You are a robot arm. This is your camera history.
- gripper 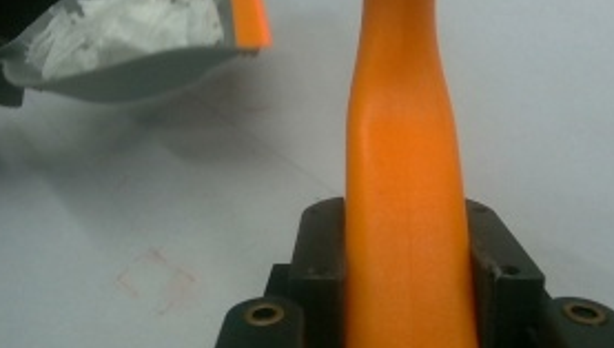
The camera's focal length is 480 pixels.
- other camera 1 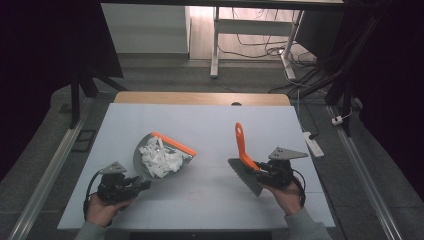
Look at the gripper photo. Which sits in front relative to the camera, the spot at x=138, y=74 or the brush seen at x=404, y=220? brush seen at x=404, y=220
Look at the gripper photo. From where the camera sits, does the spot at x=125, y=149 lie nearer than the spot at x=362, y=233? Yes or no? No.
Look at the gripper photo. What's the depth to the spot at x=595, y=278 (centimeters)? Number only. 18.8
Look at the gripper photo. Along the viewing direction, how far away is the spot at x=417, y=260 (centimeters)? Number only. 8.2
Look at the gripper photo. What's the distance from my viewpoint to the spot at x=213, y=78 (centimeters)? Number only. 39.1
